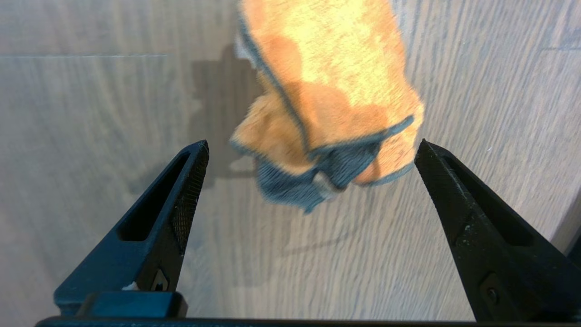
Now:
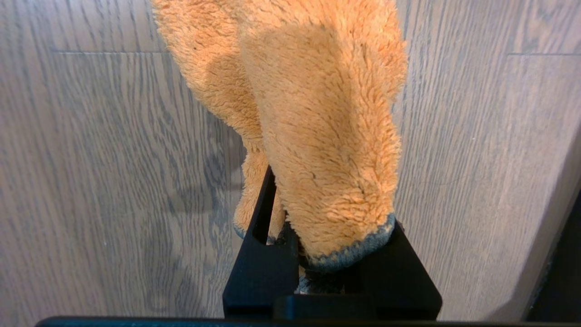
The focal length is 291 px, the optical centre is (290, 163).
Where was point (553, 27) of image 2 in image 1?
out of view
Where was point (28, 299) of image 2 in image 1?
out of view
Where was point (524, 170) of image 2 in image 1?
[543, 181]
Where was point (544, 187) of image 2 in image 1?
[563, 198]
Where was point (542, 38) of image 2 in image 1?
out of view
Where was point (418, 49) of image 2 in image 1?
[431, 45]
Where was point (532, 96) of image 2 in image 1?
[564, 99]
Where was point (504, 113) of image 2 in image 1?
[529, 119]
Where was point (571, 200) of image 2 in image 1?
out of view
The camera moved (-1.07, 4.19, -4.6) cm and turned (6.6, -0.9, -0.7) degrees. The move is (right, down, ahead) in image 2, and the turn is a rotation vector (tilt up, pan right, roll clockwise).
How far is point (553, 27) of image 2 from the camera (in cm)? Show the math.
Match in image 1: out of view, so can't triangulate
Depth by eye ≈ 24.8 cm
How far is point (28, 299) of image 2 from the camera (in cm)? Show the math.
Match in image 1: out of view, so can't triangulate
Depth by eye ≈ 30.8 cm
